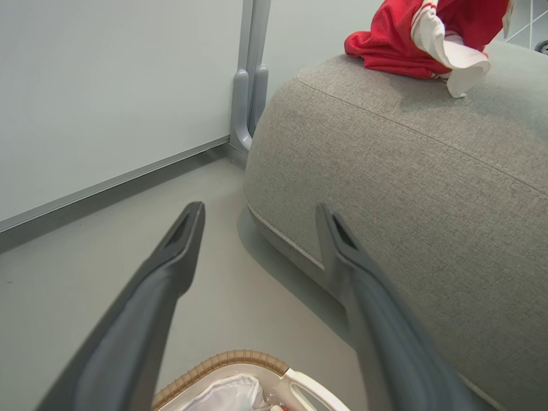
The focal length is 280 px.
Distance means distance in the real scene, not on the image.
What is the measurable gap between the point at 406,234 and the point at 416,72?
0.608 ft

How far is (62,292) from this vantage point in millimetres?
405

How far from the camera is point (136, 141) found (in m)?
0.503

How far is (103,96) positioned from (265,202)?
0.309 meters

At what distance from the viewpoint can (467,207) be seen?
0.260m

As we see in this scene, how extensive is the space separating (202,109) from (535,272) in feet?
1.877

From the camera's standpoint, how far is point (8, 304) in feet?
1.219

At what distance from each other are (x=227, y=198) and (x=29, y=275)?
38.6cm

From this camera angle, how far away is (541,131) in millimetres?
275

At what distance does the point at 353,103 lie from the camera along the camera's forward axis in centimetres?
31.4

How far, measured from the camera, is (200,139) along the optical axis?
2.071 ft

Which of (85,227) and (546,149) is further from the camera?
(85,227)

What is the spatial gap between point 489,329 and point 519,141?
180mm

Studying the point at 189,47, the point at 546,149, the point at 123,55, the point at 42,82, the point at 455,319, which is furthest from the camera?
the point at 189,47

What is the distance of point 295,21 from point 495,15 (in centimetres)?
48.4

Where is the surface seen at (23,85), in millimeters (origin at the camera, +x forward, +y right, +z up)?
(322, -327, 157)

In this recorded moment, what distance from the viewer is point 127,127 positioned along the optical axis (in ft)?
1.551

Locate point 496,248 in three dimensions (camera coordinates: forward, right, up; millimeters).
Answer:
(253, 194, -37)

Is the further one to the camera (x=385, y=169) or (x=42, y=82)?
(x=42, y=82)

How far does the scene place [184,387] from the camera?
0.240 m

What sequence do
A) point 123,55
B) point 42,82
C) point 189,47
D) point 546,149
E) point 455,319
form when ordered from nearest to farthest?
point 546,149, point 455,319, point 42,82, point 123,55, point 189,47

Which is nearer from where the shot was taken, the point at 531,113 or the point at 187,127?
the point at 531,113

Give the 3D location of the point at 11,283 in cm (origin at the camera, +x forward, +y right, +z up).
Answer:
(39.5, -41.1, -12.4)
